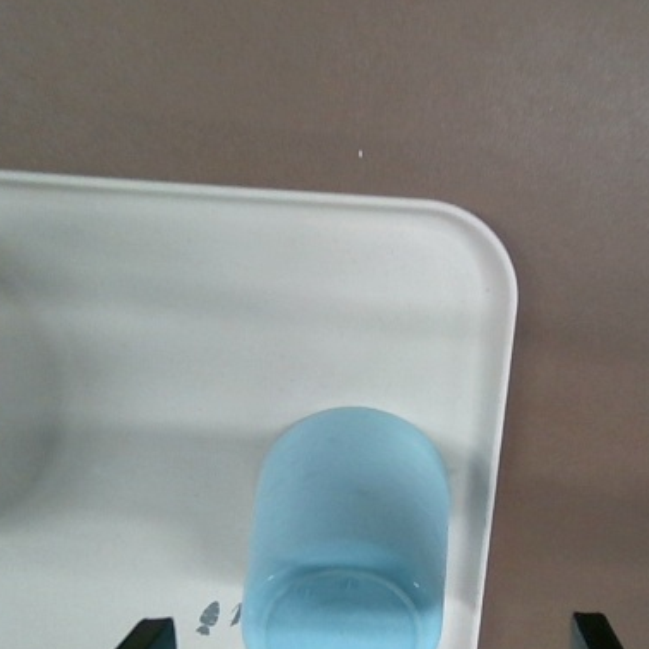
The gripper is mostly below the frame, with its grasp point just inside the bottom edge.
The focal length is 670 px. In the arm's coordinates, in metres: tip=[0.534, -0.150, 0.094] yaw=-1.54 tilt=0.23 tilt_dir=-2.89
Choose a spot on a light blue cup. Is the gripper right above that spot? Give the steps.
Light blue cup: pixel (342, 605)
Where the gripper would land: (377, 608)
Offset right in the image ≈ -0.009 m
Offset up in the image ≈ 0.001 m
Image right, in the arm's axes = (cos(yaw), sin(yaw)) = (cos(-1.54), sin(-1.54)) = (0.031, -1.000)
Image up, in the arm's axes = (-sin(yaw), cos(yaw)) = (1.000, 0.031)
Move = offset right · image right + offset up · image up = -0.009 · (0.031, -1.000) + 0.001 · (1.000, 0.031) = (0.001, 0.009) m
New position = tip + move = (0.534, -0.150) + (0.001, 0.009) = (0.535, -0.141) m
Length of the move = √(0.001² + 0.009²) = 0.009 m
Lined up (within 0.02 m)? 0.009 < 0.02, so yes
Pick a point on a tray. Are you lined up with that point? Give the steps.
Tray: pixel (133, 333)
Where the gripper would land: (377, 608)
Offset right in the image ≈ -0.085 m
Offset up in the image ≈ 0.054 m
Image right, in the arm's axes = (cos(yaw), sin(yaw)) = (cos(-1.54), sin(-1.54)) = (0.031, -1.000)
Image up, in the arm's axes = (-sin(yaw), cos(yaw)) = (1.000, 0.031)
Move = offset right · image right + offset up · image up = -0.085 · (0.031, -1.000) + 0.054 · (1.000, 0.031) = (0.051, 0.087) m
New position = tip + move = (0.534, -0.150) + (0.051, 0.087) = (0.585, -0.063) m
Length of the move = √(0.051² + 0.087²) = 0.101 m
Lined up (within 0.02 m)? 0.101 ≥ 0.02, so no
